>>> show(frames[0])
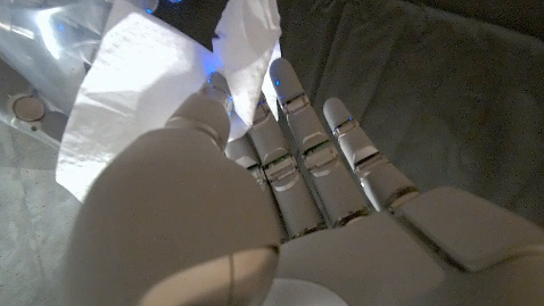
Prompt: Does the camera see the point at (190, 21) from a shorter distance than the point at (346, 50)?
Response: No.

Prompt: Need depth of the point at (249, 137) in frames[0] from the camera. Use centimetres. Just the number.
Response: 12.9

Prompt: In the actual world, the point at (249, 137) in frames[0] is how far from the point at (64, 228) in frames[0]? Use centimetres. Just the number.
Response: 131.0

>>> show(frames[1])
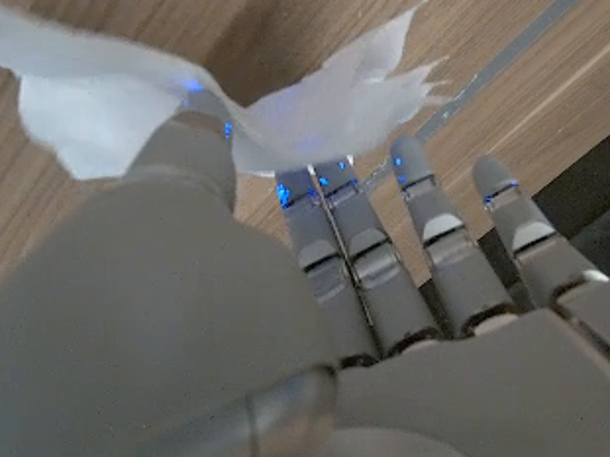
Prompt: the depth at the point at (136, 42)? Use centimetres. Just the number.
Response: 21.2

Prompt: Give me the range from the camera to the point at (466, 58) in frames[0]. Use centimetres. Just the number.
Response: 40.9

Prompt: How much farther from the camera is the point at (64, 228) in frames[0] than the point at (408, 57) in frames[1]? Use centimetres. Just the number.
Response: 79.0

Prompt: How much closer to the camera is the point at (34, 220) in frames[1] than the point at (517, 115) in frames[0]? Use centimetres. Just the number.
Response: 13.5

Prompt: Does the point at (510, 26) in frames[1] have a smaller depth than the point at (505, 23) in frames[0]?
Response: Yes.

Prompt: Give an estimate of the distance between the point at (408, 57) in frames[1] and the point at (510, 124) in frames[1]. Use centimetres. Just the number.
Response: 16.1

